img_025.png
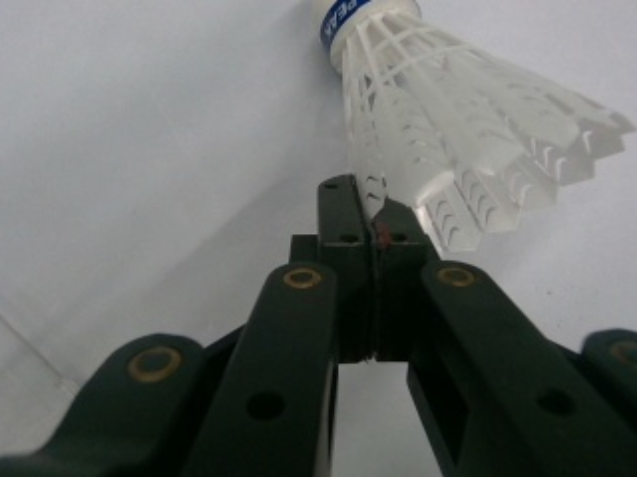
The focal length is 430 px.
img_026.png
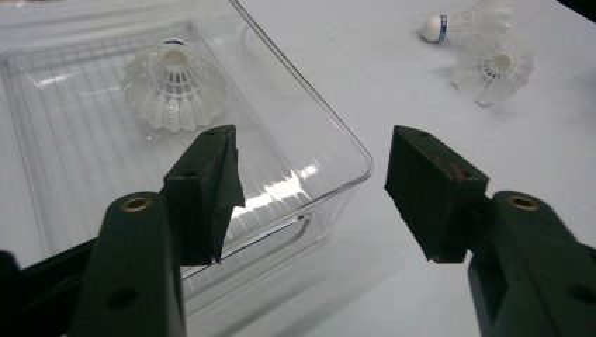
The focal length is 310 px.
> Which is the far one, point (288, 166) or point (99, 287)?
point (288, 166)
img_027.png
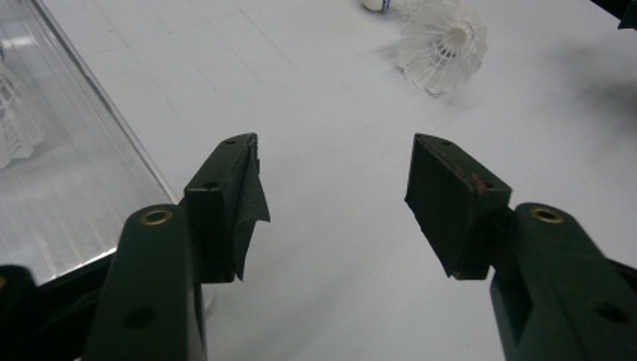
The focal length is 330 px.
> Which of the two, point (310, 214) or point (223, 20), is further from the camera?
point (223, 20)
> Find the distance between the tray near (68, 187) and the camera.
roughly 16.6 centimetres
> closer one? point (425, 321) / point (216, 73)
point (425, 321)
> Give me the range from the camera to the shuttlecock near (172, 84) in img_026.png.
roughly 23.2 centimetres
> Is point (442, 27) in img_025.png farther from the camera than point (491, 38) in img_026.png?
no
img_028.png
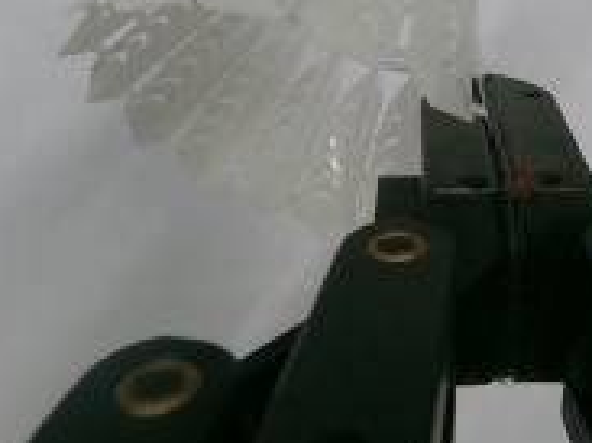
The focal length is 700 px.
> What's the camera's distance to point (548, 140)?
roughly 9.7 centimetres
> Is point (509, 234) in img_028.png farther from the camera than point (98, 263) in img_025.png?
no
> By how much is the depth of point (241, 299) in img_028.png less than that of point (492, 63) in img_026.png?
9.9 centimetres
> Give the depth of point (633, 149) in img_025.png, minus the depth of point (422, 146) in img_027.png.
2.9 centimetres
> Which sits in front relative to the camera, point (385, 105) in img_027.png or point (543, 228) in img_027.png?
point (543, 228) in img_027.png
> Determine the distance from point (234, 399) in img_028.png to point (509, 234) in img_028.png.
roughly 3.9 centimetres
